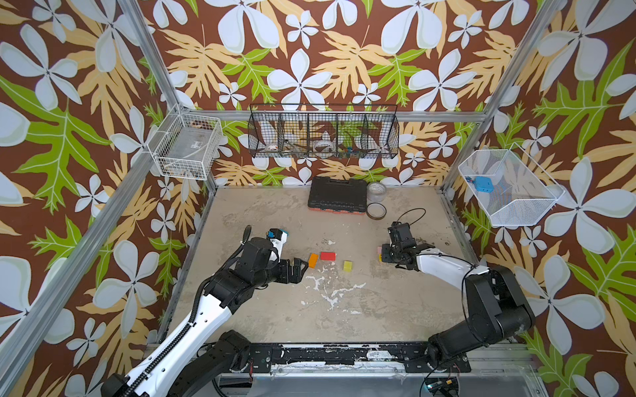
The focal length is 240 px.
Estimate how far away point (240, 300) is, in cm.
51.9
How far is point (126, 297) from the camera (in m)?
0.689
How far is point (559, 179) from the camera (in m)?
0.664
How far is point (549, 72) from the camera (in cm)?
71.0
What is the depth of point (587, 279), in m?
0.591
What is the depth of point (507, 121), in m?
0.867
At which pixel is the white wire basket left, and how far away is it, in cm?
(185, 145), 87.7 cm
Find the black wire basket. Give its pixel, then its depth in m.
(288, 130), 0.991 m
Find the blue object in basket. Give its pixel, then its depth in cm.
(483, 183), 87.3 cm
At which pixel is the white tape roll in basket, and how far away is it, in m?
(320, 145), 0.998 m
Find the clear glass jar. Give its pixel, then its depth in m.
(375, 191), 1.202 m
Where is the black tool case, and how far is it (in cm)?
(326, 194), 114.9 cm
